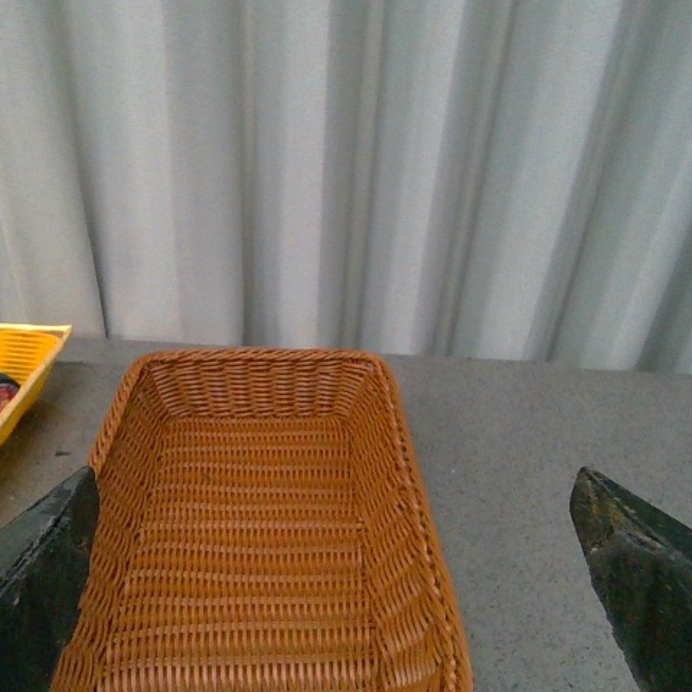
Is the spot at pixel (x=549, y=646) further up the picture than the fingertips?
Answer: No
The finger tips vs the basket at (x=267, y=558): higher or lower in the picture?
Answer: Higher
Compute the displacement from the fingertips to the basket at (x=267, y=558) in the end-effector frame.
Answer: Left by 0.015 meters, down by 0.265 meters, forward by 0.207 meters
